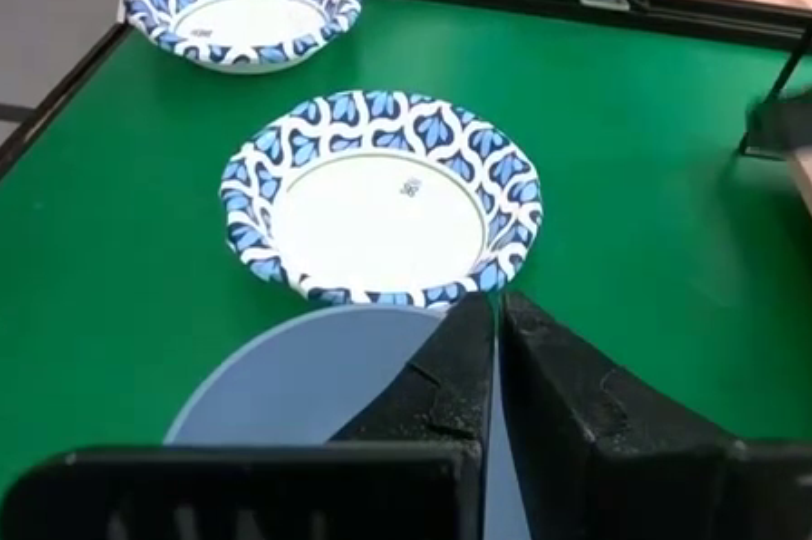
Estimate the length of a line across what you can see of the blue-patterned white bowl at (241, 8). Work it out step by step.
Physical size ≈ 18.1 cm
Edges: (125, 2), (357, 16)
Apparent size = √((357 − 125)² + (16 − 2)²) = 232 px
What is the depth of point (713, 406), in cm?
30.7
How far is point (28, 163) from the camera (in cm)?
37.2
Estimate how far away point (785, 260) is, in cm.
38.9
